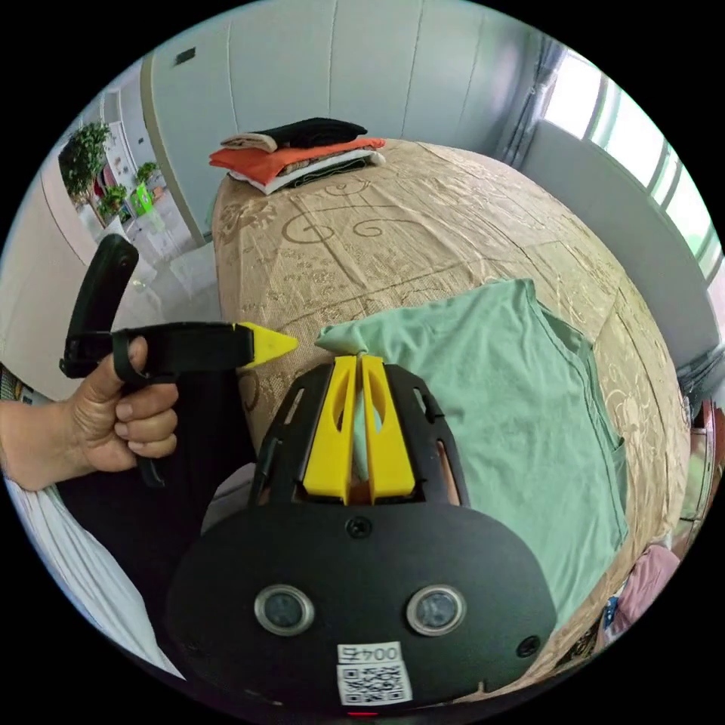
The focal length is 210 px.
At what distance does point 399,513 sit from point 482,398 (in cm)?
20.5

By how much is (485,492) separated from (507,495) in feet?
0.117

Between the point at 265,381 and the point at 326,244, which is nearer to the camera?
the point at 265,381

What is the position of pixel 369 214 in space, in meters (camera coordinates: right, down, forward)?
(0.009, -0.304, 0.354)

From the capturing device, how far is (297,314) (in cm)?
24.7

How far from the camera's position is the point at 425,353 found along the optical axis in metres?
0.224

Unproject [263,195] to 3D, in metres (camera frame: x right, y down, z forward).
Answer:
(-0.248, -0.421, 0.375)

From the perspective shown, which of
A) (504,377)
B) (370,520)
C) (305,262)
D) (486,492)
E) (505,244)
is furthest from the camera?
(505,244)

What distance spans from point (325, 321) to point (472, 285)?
0.240 meters

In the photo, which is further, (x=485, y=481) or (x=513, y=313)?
(x=513, y=313)

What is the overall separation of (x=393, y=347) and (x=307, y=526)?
19.5 cm

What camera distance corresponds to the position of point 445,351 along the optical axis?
228 mm

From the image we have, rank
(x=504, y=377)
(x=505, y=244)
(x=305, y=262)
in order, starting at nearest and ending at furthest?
(x=504, y=377)
(x=305, y=262)
(x=505, y=244)

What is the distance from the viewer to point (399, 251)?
0.313 metres

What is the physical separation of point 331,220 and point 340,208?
2.20 inches

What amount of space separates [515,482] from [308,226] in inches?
19.35

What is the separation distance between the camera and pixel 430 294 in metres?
0.284

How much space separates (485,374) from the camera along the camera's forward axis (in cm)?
22.4

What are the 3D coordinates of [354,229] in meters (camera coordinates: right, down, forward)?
(-0.019, -0.245, 0.327)

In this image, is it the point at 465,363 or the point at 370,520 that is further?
the point at 465,363

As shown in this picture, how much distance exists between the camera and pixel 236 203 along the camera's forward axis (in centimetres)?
36.7

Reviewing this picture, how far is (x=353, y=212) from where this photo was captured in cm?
35.3

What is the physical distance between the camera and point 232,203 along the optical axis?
0.372 meters
